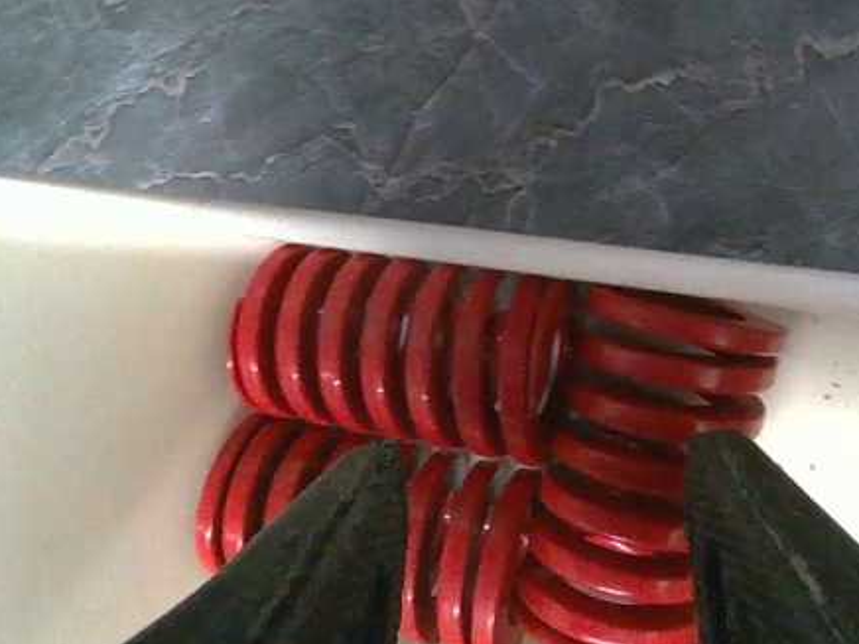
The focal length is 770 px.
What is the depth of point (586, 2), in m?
0.137
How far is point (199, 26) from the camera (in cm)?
15.8
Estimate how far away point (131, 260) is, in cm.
10.4
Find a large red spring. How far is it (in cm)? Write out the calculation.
Pixel: (400, 347)
Edge pixels: (232, 321), (559, 375)
Size in pixels = √((559 − 232)² + (375 − 321)²) = 331 px
True size ≈ 5.2 cm
Distance from the camera = focal length × true size ÷ size in pixels = 770 × 5.2 ÷ 331 = 12.1 cm
